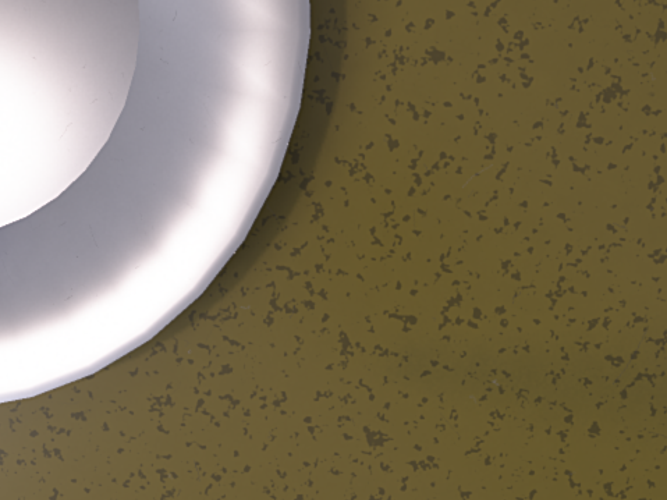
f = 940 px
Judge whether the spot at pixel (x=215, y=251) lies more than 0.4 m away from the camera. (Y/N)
N
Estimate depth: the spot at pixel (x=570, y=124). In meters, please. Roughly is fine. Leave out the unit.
0.25
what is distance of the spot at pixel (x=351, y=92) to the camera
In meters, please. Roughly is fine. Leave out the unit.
0.25
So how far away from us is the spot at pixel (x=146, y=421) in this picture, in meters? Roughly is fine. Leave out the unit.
0.26
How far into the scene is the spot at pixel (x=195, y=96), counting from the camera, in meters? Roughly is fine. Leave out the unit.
0.24
